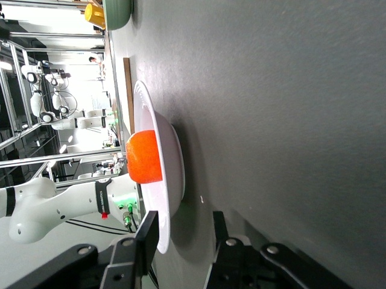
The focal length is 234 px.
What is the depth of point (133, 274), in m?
0.087
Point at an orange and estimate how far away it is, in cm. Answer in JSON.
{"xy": [145, 158], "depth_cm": 25.8}
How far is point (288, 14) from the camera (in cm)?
9.4
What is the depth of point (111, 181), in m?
0.826
